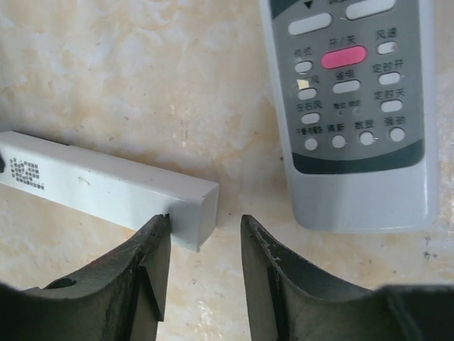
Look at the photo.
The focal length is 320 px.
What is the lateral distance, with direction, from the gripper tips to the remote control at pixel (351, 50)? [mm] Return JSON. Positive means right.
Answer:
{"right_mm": 50}
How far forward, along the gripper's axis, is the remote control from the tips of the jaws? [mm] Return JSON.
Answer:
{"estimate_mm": 20}
